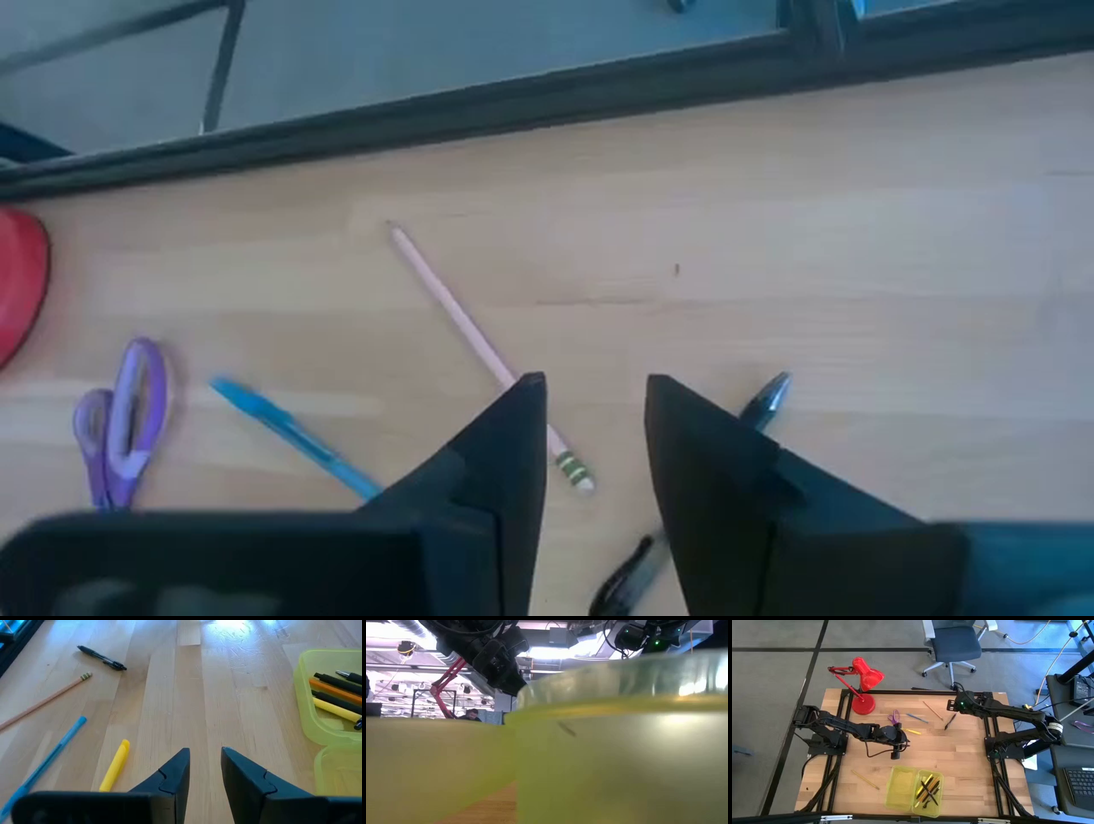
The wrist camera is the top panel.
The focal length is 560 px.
Exercise: find the lateral displacement from the fingertips to the tan pencil located at <488, 349>. Measure in millimetres. Answer in JSON. Use signs: + is right.
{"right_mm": -41}
What is the remaining forward travel for the fingers to reach the tan pencil located at <488, 349> (millimetres)? Answer in JSON.
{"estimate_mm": 165}
